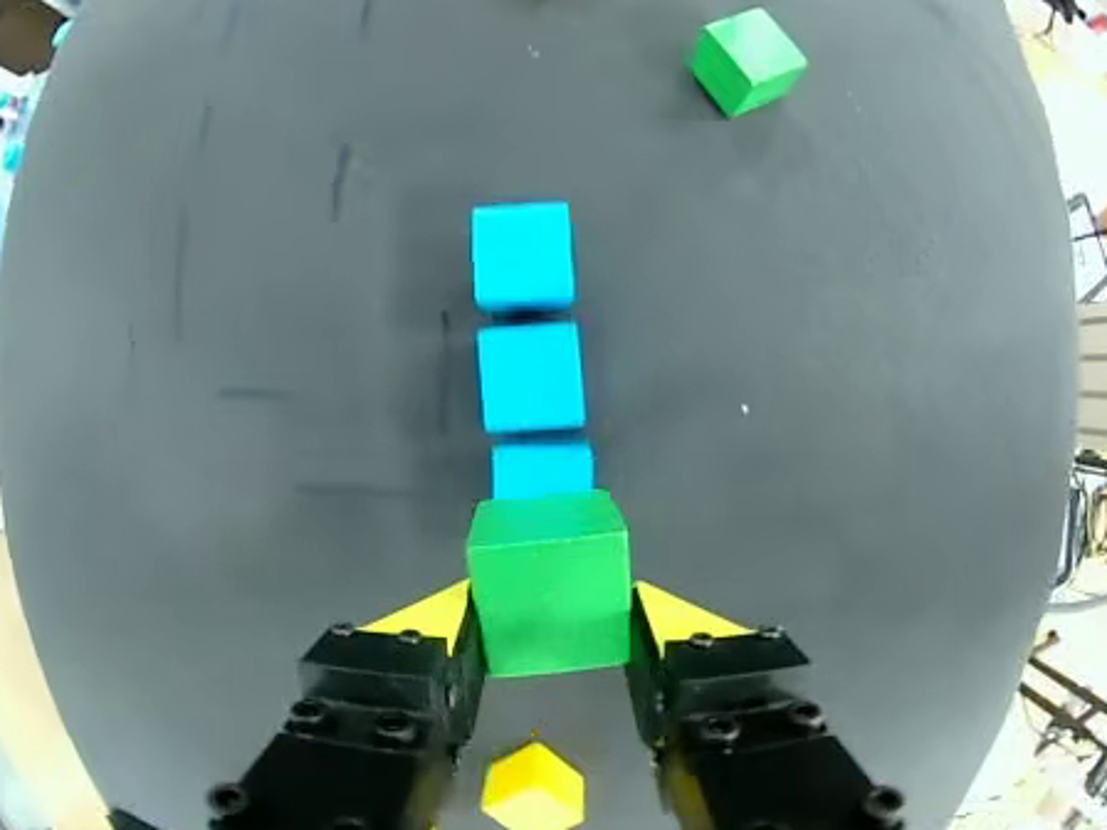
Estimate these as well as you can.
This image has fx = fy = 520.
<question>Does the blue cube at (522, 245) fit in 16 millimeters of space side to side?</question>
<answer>No.</answer>
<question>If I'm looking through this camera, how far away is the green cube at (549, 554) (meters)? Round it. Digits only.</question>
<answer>0.09</answer>
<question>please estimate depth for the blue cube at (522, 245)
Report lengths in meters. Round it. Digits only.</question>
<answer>0.15</answer>
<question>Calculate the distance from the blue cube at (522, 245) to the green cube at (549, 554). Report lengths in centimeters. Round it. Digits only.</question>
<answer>10</answer>
